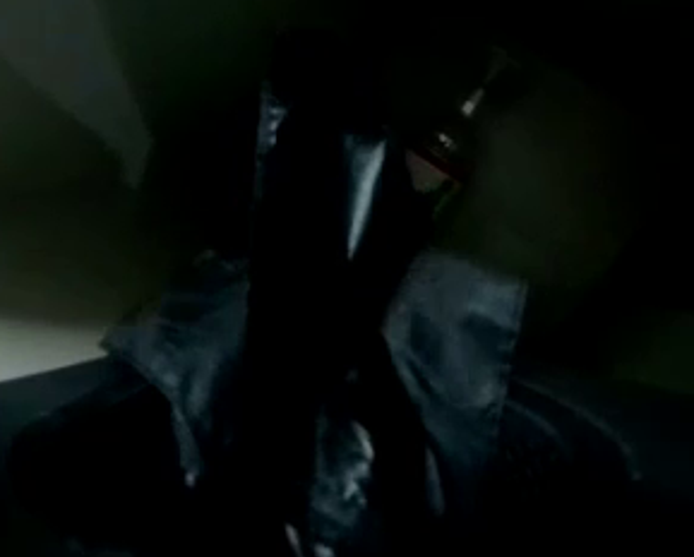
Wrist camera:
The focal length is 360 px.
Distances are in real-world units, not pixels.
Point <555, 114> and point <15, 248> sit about 36.6 centimeters from each other.
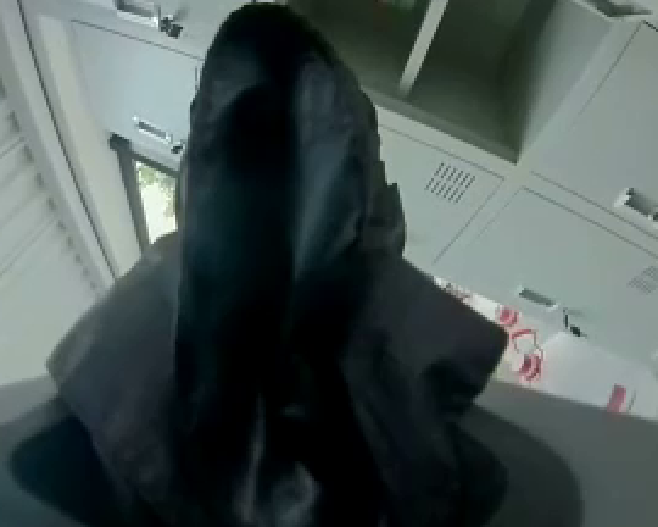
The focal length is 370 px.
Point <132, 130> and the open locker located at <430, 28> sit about 67.1 centimeters from each other.
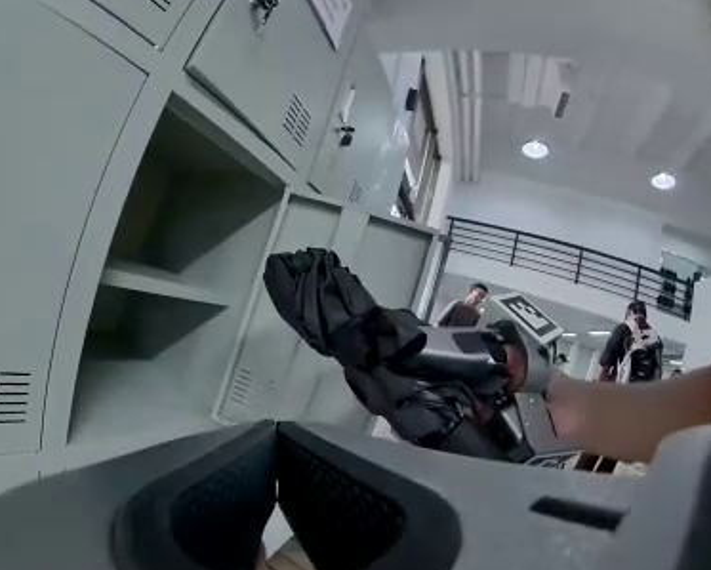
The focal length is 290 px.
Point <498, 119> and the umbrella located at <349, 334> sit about 614.3 centimeters from each other.
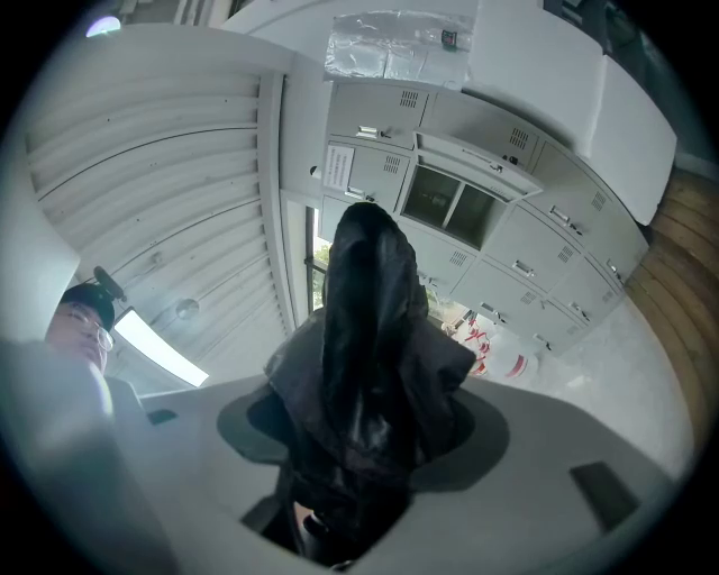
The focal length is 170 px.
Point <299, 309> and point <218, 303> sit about 145.7 centimeters from each other.
